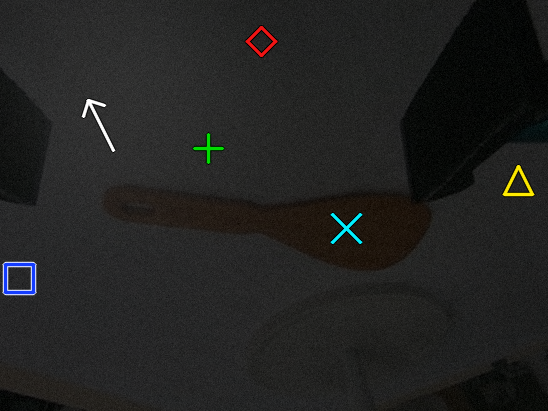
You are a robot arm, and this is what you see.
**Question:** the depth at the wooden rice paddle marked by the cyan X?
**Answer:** Approximately 26.2 cm

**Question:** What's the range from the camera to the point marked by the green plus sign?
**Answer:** Approximately 21.0 cm

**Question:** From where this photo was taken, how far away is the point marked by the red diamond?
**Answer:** Approximately 17.6 cm

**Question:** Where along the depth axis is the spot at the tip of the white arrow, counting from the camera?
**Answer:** Approximately 18.1 cm

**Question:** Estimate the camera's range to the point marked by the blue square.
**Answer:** Approximately 25.5 cm

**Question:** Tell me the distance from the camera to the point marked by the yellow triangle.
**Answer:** Approximately 26.8 cm

